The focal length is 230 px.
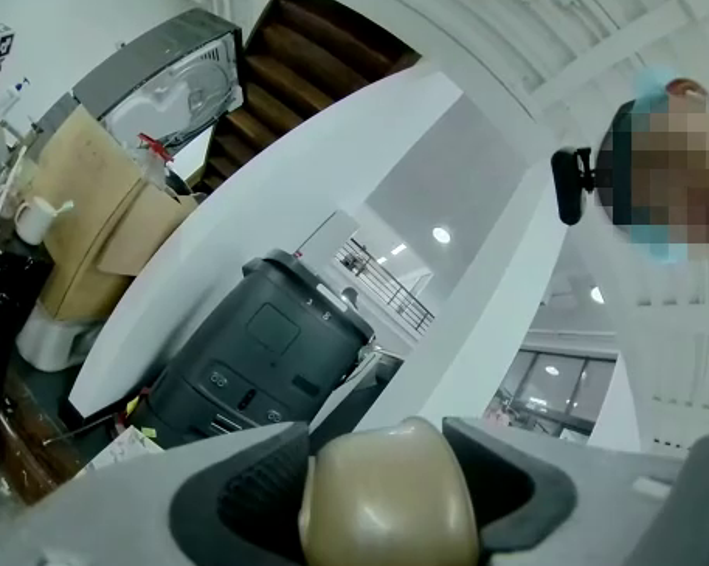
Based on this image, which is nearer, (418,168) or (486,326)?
(486,326)

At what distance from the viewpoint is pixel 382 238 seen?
19.571 feet

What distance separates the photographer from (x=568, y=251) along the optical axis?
3714mm

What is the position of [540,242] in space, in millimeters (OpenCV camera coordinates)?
(702, -172, 736)

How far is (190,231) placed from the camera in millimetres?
657

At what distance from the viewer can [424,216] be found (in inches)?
213.08

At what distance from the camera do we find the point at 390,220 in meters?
6.03

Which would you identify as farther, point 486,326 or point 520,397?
point 520,397

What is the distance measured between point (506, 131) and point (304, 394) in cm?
172.0

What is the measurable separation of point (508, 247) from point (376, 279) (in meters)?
4.96

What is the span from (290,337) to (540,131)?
5.320ft

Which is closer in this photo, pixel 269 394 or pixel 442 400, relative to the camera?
pixel 442 400

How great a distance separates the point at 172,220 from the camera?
63.9 centimetres

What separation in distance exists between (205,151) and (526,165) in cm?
288.7

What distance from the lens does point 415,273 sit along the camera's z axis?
603.6cm

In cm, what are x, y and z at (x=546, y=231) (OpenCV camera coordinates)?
(76.0, -22.6, 75.9)

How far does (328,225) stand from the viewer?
7.293 ft
